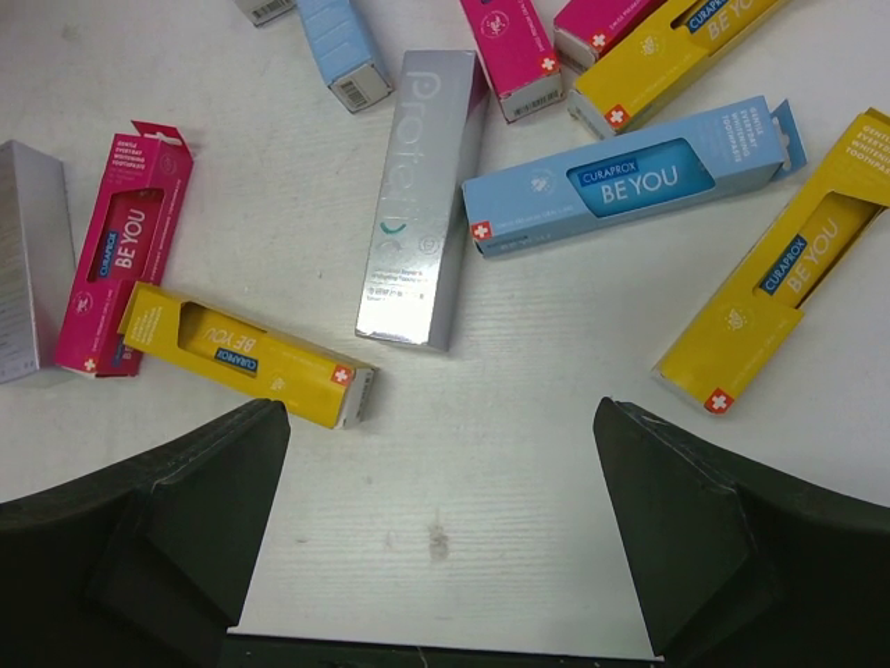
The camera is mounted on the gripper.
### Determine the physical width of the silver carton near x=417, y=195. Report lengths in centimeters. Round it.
5

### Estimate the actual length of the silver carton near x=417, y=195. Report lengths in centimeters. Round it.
17

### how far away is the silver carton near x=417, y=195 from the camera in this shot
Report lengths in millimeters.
300

